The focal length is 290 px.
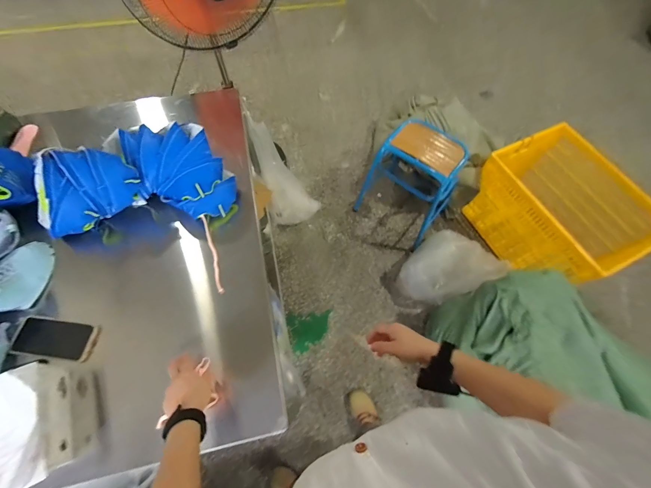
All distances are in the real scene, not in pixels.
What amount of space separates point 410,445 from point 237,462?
1220mm

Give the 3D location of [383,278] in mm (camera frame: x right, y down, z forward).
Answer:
(306, 181, 1518)

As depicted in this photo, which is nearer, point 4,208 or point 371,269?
point 4,208

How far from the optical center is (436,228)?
166.9 centimetres

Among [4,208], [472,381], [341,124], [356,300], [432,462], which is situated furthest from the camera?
[341,124]

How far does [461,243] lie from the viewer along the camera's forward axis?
1.355 metres

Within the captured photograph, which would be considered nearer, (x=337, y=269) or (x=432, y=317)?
(x=432, y=317)

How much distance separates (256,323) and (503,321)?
2.847ft

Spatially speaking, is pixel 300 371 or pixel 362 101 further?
pixel 362 101

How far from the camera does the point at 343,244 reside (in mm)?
1579

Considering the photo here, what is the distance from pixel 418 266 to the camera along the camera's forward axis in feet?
4.581

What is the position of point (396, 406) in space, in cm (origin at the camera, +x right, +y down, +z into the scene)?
(30.2, 69.3, 123.7)

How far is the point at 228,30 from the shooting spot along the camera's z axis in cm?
101.5

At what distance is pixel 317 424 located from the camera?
1.224 meters

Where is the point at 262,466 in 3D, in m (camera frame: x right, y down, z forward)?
(-0.257, 0.908, 1.180)

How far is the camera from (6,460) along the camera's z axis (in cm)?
46.6

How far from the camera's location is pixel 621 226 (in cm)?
137.3

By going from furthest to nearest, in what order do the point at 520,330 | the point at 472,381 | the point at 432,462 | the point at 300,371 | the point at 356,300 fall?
the point at 356,300 > the point at 300,371 > the point at 520,330 > the point at 472,381 > the point at 432,462

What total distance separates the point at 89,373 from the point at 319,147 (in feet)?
5.265

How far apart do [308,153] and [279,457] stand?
159.4cm

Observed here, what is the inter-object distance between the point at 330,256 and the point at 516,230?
104.0cm

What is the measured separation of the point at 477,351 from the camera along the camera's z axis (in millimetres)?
1058

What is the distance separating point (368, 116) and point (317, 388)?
173.9cm
